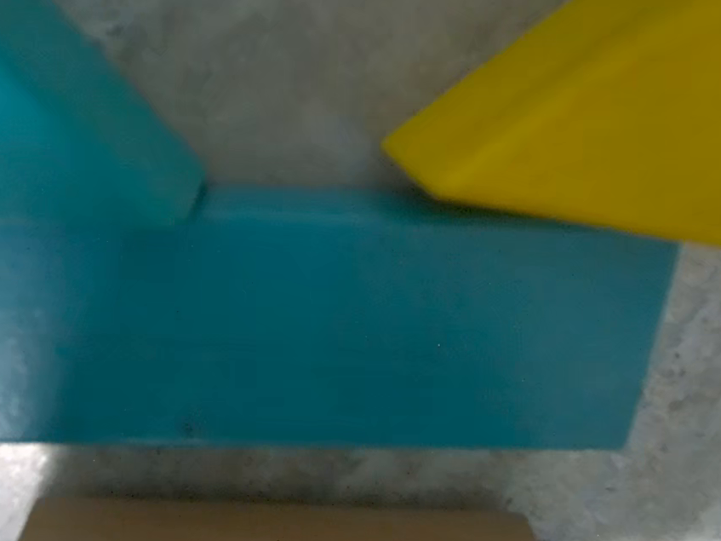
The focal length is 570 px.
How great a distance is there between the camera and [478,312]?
0.070m

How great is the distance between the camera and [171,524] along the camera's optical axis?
78 millimetres

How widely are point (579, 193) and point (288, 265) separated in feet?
0.097

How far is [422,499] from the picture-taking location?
9.6cm

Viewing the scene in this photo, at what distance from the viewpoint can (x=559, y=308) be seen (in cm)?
7.3

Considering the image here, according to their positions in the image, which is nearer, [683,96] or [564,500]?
[683,96]

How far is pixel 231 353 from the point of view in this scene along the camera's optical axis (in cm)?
6.6

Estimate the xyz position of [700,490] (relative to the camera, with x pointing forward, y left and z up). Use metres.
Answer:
(0.106, -0.056, -0.035)

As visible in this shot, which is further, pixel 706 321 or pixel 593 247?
pixel 706 321

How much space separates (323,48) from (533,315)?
4.0cm

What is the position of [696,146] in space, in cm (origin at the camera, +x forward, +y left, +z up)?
(6.0, -3.1, 1.1)

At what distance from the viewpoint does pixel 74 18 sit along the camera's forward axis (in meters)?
0.066

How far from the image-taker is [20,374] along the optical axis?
2.40 inches

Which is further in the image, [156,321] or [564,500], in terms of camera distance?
[564,500]

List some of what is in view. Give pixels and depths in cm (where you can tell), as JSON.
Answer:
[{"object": "yellow wedge", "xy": [678, 55]}, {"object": "teal cuboid", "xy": [288, 321], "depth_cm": 6.6}]

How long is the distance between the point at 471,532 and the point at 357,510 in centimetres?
1.7

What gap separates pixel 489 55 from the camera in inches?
3.04
